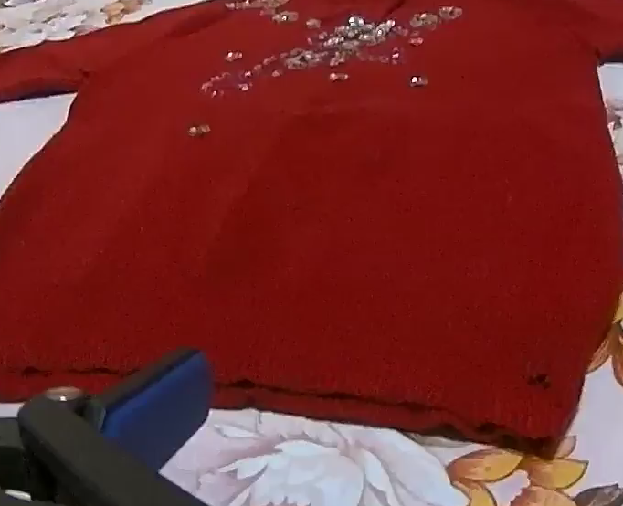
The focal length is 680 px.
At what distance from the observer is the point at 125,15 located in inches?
29.87

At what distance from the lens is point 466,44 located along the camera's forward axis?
1.728 ft

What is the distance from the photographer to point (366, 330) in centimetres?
31.5

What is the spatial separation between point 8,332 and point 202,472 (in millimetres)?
153

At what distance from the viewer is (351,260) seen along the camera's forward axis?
1.155 ft

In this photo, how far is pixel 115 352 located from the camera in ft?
1.09

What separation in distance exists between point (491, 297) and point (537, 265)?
0.100 feet

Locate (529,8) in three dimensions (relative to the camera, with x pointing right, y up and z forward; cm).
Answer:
(19.0, 21.8, 55.8)

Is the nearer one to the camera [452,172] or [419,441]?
[419,441]

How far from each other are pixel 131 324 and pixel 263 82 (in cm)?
26.3

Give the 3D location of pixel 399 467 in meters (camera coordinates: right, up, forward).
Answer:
(0.033, -0.086, 0.262)

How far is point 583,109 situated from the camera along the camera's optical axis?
0.42 meters

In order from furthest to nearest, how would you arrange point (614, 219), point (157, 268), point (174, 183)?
point (174, 183) > point (157, 268) > point (614, 219)

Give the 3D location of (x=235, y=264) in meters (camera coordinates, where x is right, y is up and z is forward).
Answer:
(-0.041, -0.006, 0.367)

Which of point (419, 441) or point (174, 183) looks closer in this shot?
point (419, 441)

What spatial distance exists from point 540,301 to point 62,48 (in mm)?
581

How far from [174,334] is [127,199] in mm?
130

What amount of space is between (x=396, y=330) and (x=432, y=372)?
0.100 feet

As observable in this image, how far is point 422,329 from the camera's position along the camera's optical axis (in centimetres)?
30.7

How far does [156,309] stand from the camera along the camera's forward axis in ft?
1.16

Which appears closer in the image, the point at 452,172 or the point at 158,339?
the point at 158,339

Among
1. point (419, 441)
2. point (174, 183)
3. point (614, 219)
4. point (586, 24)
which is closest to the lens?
point (419, 441)

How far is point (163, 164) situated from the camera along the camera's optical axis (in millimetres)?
457
